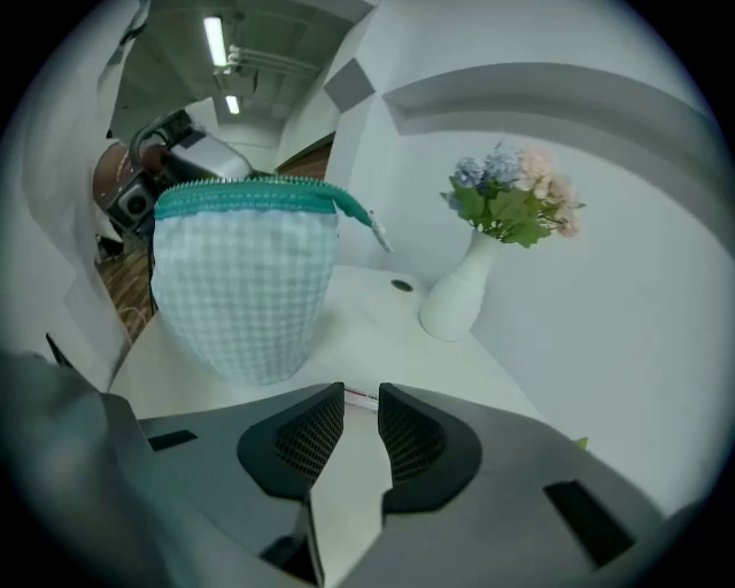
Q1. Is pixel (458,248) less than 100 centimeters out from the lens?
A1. yes

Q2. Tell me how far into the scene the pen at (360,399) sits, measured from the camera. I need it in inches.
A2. 6.5 inches

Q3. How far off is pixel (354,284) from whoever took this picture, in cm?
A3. 41.1 centimeters

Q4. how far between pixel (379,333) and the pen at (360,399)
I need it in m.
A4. 0.132 meters

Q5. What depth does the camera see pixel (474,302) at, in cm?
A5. 26.0 centimeters

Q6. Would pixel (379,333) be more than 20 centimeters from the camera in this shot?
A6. yes

